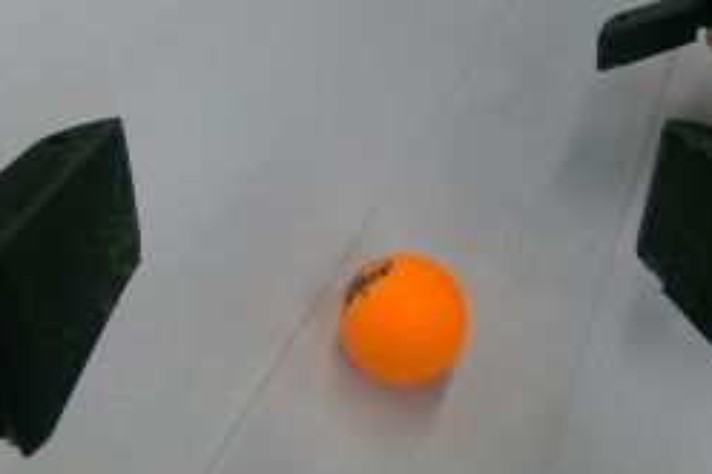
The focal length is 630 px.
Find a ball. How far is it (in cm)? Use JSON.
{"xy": [403, 320], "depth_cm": 17.9}
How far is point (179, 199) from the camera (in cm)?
22.6
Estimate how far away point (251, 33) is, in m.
0.283
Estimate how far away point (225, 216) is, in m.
0.226
